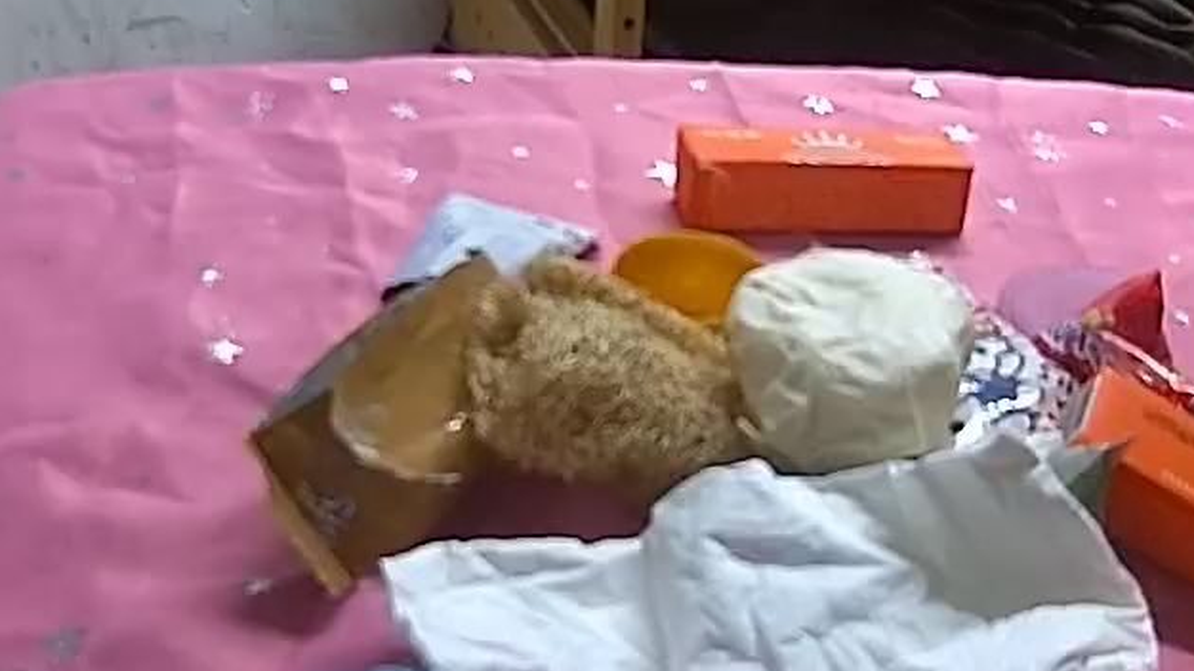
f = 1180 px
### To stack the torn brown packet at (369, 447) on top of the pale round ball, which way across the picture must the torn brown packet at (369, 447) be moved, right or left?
right

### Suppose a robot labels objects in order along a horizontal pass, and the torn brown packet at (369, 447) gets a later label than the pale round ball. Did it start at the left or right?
right

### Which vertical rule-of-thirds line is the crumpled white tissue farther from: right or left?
left

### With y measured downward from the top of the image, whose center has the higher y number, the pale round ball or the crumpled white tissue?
the crumpled white tissue

